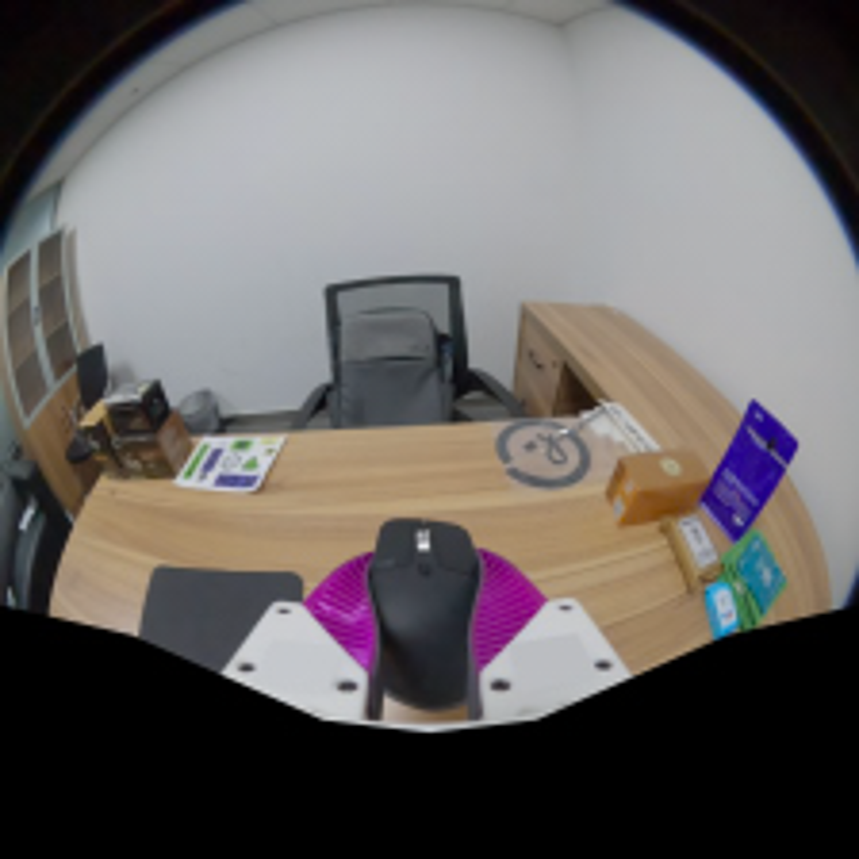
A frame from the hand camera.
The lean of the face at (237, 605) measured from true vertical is 90°.
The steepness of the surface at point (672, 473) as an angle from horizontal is 2°.
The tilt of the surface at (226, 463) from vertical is 89°.
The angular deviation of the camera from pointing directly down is 52°.
